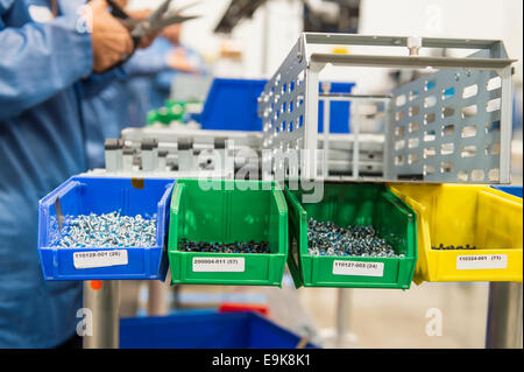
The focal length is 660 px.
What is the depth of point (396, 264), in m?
0.533
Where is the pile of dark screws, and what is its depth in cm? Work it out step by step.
Position in the image: (346, 240)
Endpoints: (307, 234), (404, 254)
Size in pixels = sqrt((404 - 307)**2 + (254 - 234)**2) = 99 px
True size ~ 8.8 cm
Depth = focal length * true size / size in pixels = 660 * 8.8 / 99 = 58.7 cm
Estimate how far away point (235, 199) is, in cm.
60.6
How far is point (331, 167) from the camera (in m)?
0.731
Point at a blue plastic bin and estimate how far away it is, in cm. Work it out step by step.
Position in the image: (206, 332)
Endpoints: (120, 330), (316, 346)
Size in pixels = sqrt((316 - 120)**2 + (346 - 330)**2) = 197 px
True size ~ 28.8 cm
Depth = focal length * true size / size in pixels = 660 * 28.8 / 197 = 96.5 cm
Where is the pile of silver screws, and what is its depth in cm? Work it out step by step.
Position in the image: (107, 231)
Endpoints: (58, 234), (155, 230)
Size in pixels = sqrt((155 - 58)**2 + (234 - 230)**2) = 97 px
True size ~ 8.2 cm
Depth = focal length * true size / size in pixels = 660 * 8.2 / 97 = 55.8 cm
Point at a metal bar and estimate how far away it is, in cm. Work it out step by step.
Position in the image: (411, 62)
Endpoints: (311, 57), (516, 60)
Size in pixels = sqrt((516 - 311)**2 + (60 - 57)**2) = 205 px
True size ~ 16.5 cm
Depth = focal length * true size / size in pixels = 660 * 16.5 / 205 = 53.1 cm
